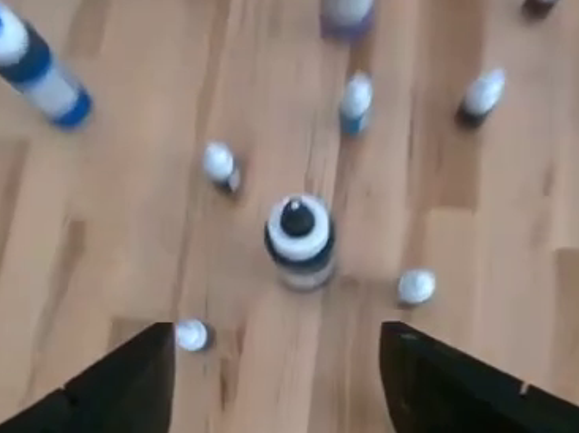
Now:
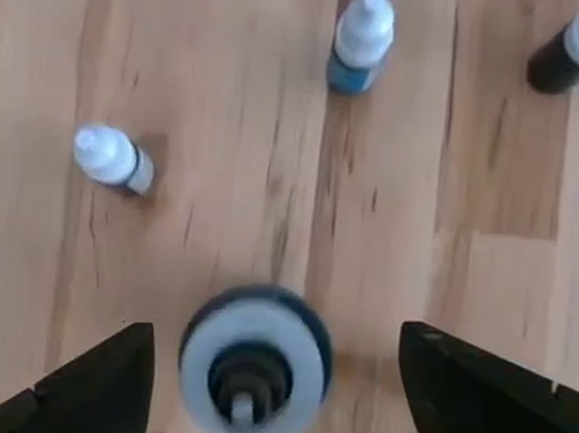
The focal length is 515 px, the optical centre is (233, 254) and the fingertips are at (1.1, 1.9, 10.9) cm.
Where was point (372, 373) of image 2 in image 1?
[370, 291]
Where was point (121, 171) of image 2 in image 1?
[226, 172]
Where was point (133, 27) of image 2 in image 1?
[228, 99]
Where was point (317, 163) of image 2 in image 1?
[334, 171]
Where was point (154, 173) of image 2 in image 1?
[240, 178]
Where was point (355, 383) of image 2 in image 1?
[360, 296]
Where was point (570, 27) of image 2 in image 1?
[465, 95]
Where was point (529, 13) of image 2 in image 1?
[451, 89]
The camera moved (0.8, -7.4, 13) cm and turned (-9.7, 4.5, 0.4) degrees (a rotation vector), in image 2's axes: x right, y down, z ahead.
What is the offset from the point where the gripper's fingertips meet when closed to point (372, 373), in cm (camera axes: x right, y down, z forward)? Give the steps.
Match in image 1: (370, 291)
Lens distortion: small
Without the rotation = (370, 291) rotated by (9.7, -4.5, -0.4) degrees = (328, 203)
Disparity in y = 203 − 373 = -170 px
Pixels from centre = 203 − 254 = -51 px
Depth = (focal length × move down − pixels from centre × move ahead) ÷ disparity = (515 × (-7.4) − (-51) × 13) ÷ (-170) = (-3811 − (-663)) ÷ (-170) = -3148 ÷ (-170) = 18.5 cm
Right of the camera = (x − centre x) × depth ÷ focal length = (372 − 233) × 18.5 ÷ 515 = 5.0 cm
Down from the camera = (y − centre y) × depth ÷ focal length = (373 − 254) × 18.5 ÷ 515 = 4.3 cm
From the fingertips = (right, down, depth) − fingertips = (5.0, 4.3, 18.5) − (1.1, 1.9, 10.9) = (3.9, 2.4, 7.6) cm
Between the fingers? no
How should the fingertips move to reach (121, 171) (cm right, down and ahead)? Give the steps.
Match in image 1: (226, 172)
Lens distortion: small
Without the rotation = (226, 172) rotated by (9.7, -4.5, -0.4) degrees = (183, 79)
Disparity in y = 79 − 171 = -92 px
Pixels from centre = 79 − 254 = -175 px
Depth = (focal length × move down − pixels from centre × move ahead) ÷ disparity = (515 × (-7.4) − (-175) × 13) ÷ (-92) = (-3811 − (-2275)) ÷ (-92) = -1536 ÷ (-92) = 16.7 cm
Right of the camera = (x − centre x) × depth ÷ focal length = (121 − 233) × 16.7 ÷ 515 = -3.6 cm
Down from the camera = (y − centre y) × depth ÷ focal length = (171 − 254) × 16.7 ÷ 515 = -2.7 cm
From the fingertips = (right, down, depth) − fingertips = (-3.6, -2.7, 16.7) − (1.1, 1.9, 10.9) = (-4.7, -4.6, 5.8) cm
Between the fingers? no
